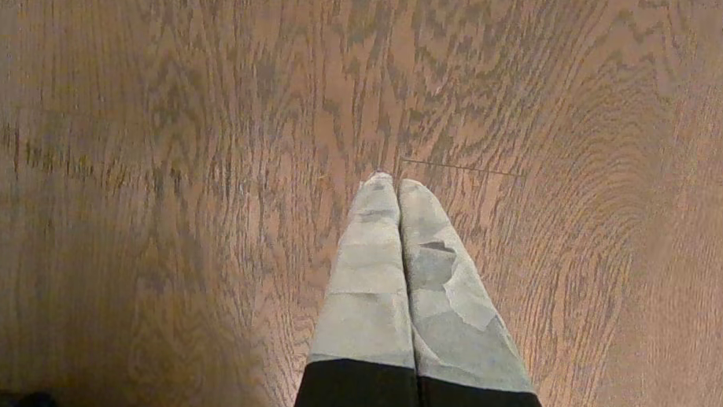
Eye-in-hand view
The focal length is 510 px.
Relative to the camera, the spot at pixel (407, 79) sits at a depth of 50.0 centimeters.
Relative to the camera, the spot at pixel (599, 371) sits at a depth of 55.9 centimeters.
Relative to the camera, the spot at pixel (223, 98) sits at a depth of 49.5 centimeters.
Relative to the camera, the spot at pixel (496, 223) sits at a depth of 52.7 centimeters.
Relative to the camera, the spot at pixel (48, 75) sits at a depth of 48.6 centimeters.
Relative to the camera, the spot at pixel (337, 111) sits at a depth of 50.2 centimeters.
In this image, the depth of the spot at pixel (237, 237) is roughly 51.6 centimeters.
